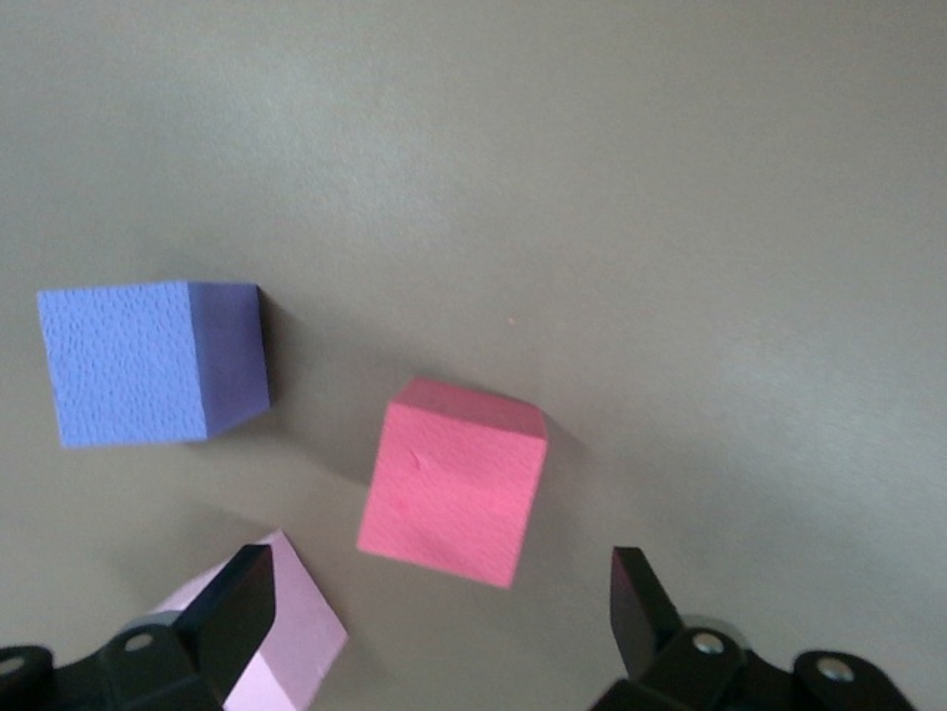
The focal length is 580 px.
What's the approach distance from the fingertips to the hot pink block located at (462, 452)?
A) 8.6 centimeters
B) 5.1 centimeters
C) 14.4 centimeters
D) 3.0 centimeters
B) 5.1 centimeters
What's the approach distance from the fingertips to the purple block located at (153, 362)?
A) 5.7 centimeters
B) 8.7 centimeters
A) 5.7 centimeters
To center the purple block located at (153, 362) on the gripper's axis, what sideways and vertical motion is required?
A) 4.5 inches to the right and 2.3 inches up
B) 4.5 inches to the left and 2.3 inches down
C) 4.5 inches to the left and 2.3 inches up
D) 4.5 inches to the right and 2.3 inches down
C) 4.5 inches to the left and 2.3 inches up
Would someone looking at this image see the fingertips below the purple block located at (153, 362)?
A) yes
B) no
A) yes
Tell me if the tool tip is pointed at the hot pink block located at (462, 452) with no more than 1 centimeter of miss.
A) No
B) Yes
A) No
